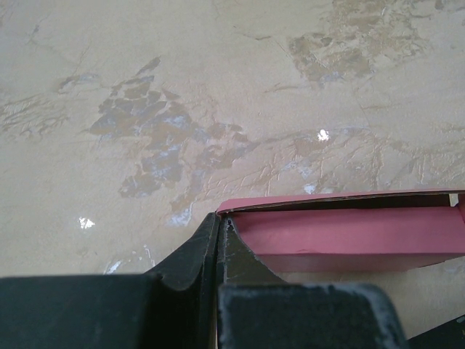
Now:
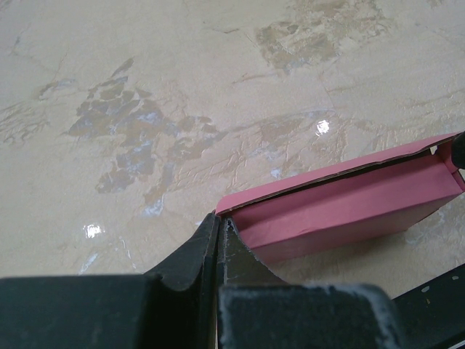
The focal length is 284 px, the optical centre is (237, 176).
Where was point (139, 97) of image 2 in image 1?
[165, 99]
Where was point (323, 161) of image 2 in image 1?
[358, 181]
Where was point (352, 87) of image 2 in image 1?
[388, 106]
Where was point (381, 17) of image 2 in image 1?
[417, 37]
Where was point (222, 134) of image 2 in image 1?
[254, 144]
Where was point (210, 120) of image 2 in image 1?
[241, 129]
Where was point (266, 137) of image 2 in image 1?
[299, 150]
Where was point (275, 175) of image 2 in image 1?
[309, 191]
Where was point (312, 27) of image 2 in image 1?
[346, 42]
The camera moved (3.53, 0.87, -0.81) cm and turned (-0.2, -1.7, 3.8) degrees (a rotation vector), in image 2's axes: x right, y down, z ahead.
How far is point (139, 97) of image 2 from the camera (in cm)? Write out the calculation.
Same point in image 1: (165, 99)
Lens distortion: small
With the camera's turn undone = (165, 99) rotated by (0.2, 1.7, -3.8) degrees = (169, 103)
Disparity in x = 169 - 139 = 30 px
Pixels from centre = 169 - 237 = -68 px
Depth = (focal length · move right - pixels from centre · move ahead) / disparity = (284 · 3.53 - (-68) · (-0.81)) / 30 = (1002.52 - 55.08) / 30 = 947.44 / 30 = 31.6 cm
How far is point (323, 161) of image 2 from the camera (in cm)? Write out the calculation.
Same point in image 1: (358, 181)
Lens distortion: small
With the camera's turn undone = (358, 181) rotated by (0.2, 1.7, -3.8) degrees = (368, 172)
Disparity in x = 368 - 323 = 45 px
Pixels from centre = 368 - 237 = 131 px
Depth = (focal length · move right - pixels from centre · move ahead) / disparity = (284 · 3.53 - 131 · (-0.81)) / 45 = (1002.52 - (-106.11)) / 45 = 1108.63 / 45 = 24.6 cm
